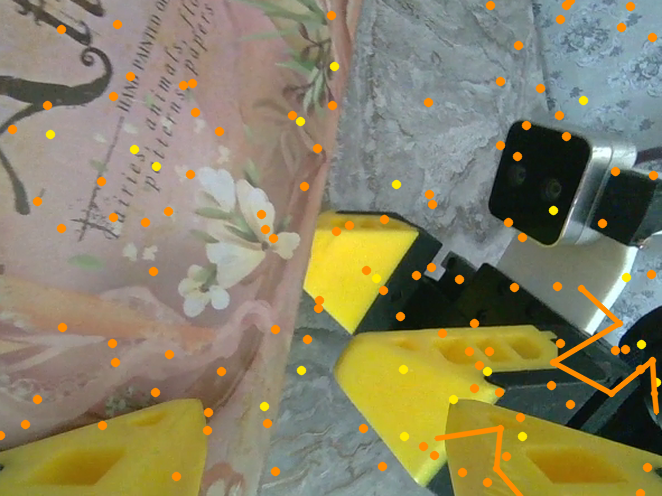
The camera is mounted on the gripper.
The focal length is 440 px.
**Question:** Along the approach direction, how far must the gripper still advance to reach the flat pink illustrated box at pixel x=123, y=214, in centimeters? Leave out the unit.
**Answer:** 1.4

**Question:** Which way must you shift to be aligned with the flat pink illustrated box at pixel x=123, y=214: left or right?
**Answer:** left

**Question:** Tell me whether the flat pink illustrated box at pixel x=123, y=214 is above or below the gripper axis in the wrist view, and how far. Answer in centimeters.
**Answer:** up: 4.2

